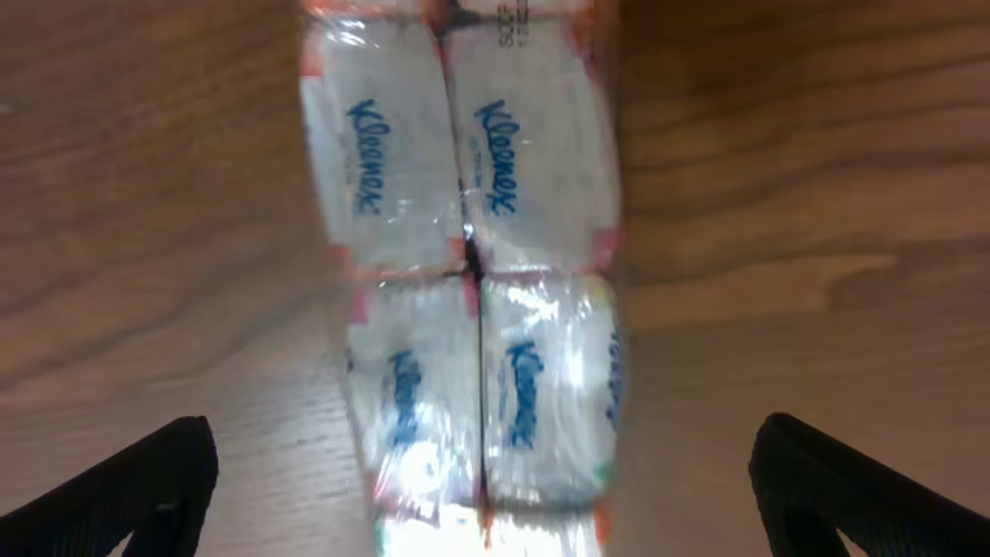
(1) To point the jaws dead-on at the white pouch @ [531, 115], how much should they move horizontally and vertically in the gripper frame? I need it in m.
Solution: right 0.008 and up 0.059
(2) What forward distance along the tool axis separates the fingertips from the white pouch @ [531, 115]? I need it in m.
Solution: 0.032
